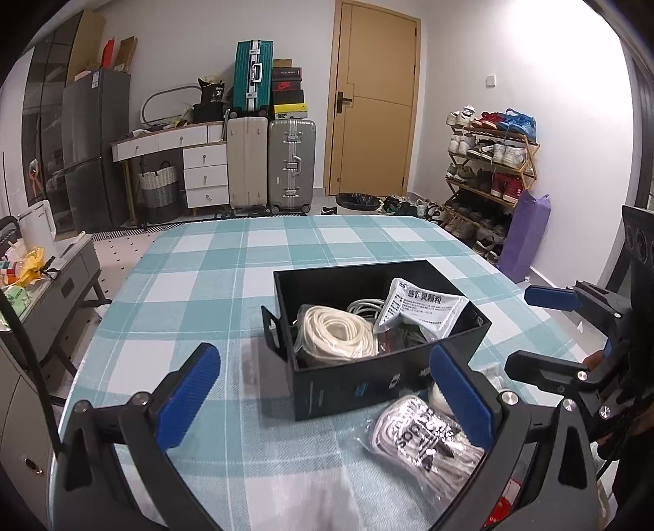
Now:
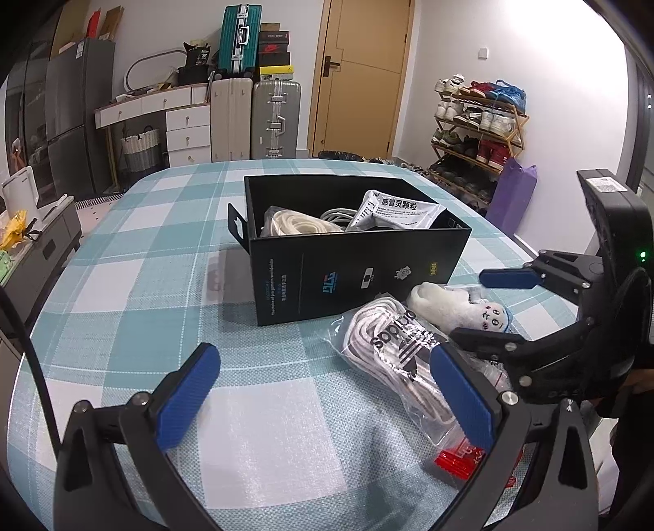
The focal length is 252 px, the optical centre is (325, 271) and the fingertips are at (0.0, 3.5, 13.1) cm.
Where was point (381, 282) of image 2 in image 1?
[406, 379]
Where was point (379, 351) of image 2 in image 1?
[402, 450]
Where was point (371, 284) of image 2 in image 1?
[397, 384]
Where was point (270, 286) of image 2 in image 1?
[309, 398]
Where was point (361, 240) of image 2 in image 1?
[392, 359]
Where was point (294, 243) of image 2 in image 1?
[331, 370]
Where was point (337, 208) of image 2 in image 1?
[365, 298]
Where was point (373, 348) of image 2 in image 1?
[397, 447]
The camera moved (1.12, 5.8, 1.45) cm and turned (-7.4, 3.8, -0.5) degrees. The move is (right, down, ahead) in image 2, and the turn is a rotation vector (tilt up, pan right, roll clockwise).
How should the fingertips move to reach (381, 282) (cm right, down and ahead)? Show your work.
Match in image 1: (406, 379)
Lens distortion: too large to triangulate
Depth by eye ≈ 18.6 cm
Right of the camera = (x - centre x) * depth / focal length = (381 - 325) * 18.6 / 252 = 4.1 cm
Down from the camera = (y - centre y) * depth / focal length = (282 - 271) * 18.6 / 252 = 0.8 cm
Offset = (right, down, depth) - fingertips = (4.1, 0.8, 18.6) - (0.0, 3.5, 13.1) = (4.1, -2.7, 5.5) cm
Between the fingers? no
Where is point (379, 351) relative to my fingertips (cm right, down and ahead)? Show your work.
Match in image 1: (402, 450)
Lens distortion: too large to triangulate
Depth by eye ≈ 14.0 cm
Right of the camera ≈ 3.2 cm
Down from the camera ≈ 4.7 cm
Offset = (right, down, depth) - fingertips = (3.2, 4.7, 14.0) - (0.0, 3.5, 13.1) = (3.2, 1.2, 0.9) cm
Between the fingers? maybe
